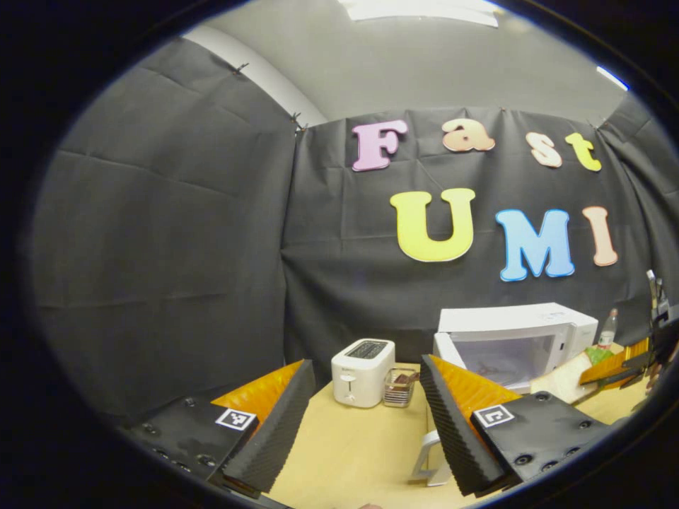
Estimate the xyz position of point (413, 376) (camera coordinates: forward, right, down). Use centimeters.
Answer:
(50.7, 19.1, 37.7)

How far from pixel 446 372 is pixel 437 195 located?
89.7 cm

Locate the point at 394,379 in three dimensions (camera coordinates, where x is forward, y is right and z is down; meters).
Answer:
(0.509, 0.138, 0.381)

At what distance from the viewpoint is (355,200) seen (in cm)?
96.7

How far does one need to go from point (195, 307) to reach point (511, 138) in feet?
5.04

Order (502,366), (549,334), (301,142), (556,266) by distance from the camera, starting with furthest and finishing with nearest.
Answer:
1. (301,142)
2. (556,266)
3. (502,366)
4. (549,334)

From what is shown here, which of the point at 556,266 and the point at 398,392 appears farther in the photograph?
the point at 556,266

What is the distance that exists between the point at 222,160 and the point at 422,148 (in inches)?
34.77

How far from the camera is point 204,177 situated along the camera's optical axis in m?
0.66

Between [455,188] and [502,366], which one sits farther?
[455,188]

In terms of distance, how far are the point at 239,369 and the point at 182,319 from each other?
0.999 ft

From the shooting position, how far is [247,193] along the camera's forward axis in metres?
0.84

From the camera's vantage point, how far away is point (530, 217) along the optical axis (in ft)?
2.21

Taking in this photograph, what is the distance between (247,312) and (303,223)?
0.50m

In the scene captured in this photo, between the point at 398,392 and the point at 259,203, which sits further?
the point at 259,203

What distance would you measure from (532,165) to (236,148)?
1.32 meters

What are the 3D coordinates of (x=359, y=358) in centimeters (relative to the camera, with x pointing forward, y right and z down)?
(52.8, 4.6, 30.4)

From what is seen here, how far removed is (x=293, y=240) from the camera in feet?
3.31

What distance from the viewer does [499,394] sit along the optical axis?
0.07 meters

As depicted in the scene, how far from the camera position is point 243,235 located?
81.2 cm

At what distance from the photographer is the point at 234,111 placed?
74.1cm

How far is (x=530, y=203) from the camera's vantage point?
67.9cm

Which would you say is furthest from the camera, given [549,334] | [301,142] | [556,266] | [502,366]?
[301,142]
